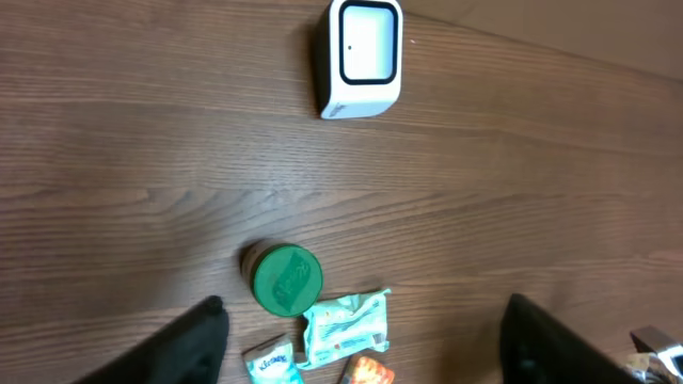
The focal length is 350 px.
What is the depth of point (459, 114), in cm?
51.3
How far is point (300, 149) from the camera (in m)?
0.41
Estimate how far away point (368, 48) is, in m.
0.37
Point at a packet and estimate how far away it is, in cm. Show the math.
Location: (347, 319)
Endpoints: (337, 299), (349, 354)
Size in pixels = sqrt((349 - 337)^2 + (354 - 299)^2) = 56 px
True size ≈ 6.3 cm
Distance = focal length * true size / size in pixels = 350 * 6.3 / 56 = 39.4 cm
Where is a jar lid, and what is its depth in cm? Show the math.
Location: (288, 275)
Endpoints: (274, 314), (301, 248)
Size in pixels = sqrt((301 - 274)^2 + (314 - 248)^2) = 71 px
True size ≈ 6.4 cm
Distance = focal length * true size / size in pixels = 350 * 6.4 / 71 = 31.5 cm
